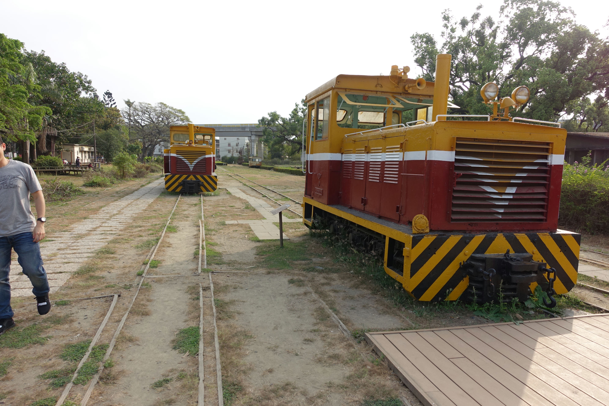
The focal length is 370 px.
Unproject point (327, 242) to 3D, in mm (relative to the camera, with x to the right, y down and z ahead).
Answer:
(500, 854, 7926)

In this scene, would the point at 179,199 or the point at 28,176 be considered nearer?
the point at 28,176

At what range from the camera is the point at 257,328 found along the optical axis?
4.08 metres

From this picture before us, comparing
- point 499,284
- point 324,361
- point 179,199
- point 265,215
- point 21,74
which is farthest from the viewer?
point 21,74

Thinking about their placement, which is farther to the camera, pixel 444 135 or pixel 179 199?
pixel 179 199

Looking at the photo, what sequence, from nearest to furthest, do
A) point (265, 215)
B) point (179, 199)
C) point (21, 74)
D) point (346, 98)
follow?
point (346, 98) → point (265, 215) → point (179, 199) → point (21, 74)

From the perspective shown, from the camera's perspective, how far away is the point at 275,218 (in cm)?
1199

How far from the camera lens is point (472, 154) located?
4336 mm

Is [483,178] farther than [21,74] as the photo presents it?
No

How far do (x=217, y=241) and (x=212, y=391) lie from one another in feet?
19.0

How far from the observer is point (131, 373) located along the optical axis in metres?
3.17

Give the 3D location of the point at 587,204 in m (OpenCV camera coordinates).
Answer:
(7.01, 0.04, 9.16)

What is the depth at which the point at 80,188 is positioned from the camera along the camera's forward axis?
1955 centimetres

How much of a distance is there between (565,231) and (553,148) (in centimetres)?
108

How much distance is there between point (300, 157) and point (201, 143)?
50.6 metres

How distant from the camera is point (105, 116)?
4619 centimetres

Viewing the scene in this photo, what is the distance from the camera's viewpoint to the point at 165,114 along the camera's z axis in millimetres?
56094

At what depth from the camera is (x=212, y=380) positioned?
3.05 m

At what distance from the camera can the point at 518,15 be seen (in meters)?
21.4

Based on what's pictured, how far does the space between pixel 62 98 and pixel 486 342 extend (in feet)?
126

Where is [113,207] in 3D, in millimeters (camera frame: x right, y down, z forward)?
(-6930, 173, 13453)

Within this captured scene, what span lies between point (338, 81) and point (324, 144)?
4.18 ft

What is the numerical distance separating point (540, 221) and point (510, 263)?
99cm
